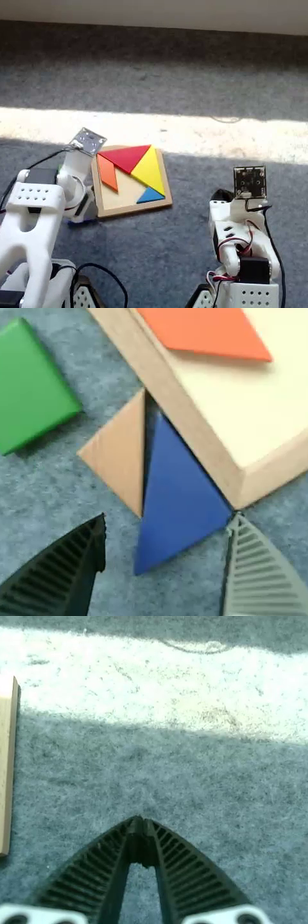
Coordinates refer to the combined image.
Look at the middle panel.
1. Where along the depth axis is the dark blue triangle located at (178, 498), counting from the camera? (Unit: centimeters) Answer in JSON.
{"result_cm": 13.0}
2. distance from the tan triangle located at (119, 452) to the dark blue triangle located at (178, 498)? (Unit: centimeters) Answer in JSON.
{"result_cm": 2.7}
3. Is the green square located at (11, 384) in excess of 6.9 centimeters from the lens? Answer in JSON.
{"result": true}
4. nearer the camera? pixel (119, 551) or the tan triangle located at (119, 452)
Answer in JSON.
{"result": "tan triangle located at (119, 452)"}
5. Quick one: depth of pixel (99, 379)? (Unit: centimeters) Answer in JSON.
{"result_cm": 12.7}
